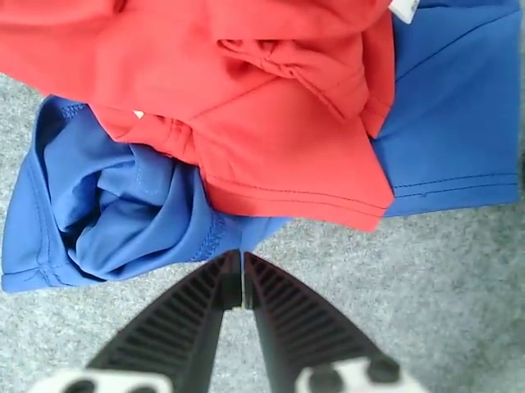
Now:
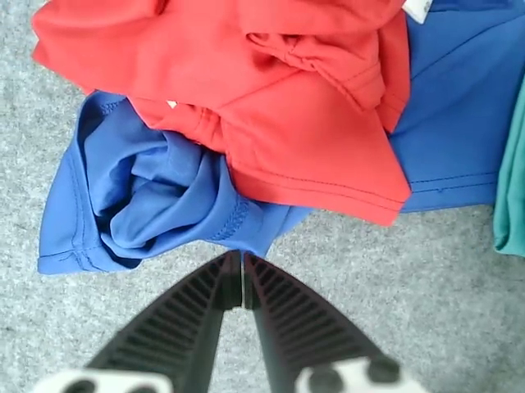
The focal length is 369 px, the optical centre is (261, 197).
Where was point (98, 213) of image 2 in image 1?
[63, 229]
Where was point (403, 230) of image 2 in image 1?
[385, 234]
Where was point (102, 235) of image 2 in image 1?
[70, 251]
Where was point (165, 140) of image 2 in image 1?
[132, 154]
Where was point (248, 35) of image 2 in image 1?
[220, 41]
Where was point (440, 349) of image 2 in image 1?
[420, 347]
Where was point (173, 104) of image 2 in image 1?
[140, 114]
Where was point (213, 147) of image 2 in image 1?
[186, 160]
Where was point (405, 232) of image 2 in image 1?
[388, 235]
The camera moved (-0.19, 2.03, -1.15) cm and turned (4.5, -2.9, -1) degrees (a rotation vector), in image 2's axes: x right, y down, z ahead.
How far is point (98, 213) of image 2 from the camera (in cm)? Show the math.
Match in image 1: (63, 229)
Lens distortion: small
With the camera's turn undone = (63, 229) rotated by (-4.5, 2.9, 1) degrees = (84, 254)
Shift in y = 254 - 213 = 41 px
Pixels from centre = 254 - 197 = 57 px
Depth = (focal length × move down - pixels from centre × move ahead) / shift = (369 × 2.03 - 57 × (-1.15)) / 41 = (749.07 - (-65.55)) / 41 = 814.62 / 41 = 19.9 cm
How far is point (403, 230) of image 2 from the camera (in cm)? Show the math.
Match in image 1: (385, 234)
Lens distortion: small
With the camera's turn undone = (385, 234) rotated by (-4.5, 2.9, 1) degrees = (407, 267)
Shift in y = 267 - 230 = 37 px
Pixels from centre = 267 - 197 = 70 px
Depth = (focal length × move down - pixels from centre × move ahead) / shift = (369 × 2.03 - 70 × (-1.15)) / 37 = (749.07 - (-80.5)) / 37 = 829.57 / 37 = 22.4 cm
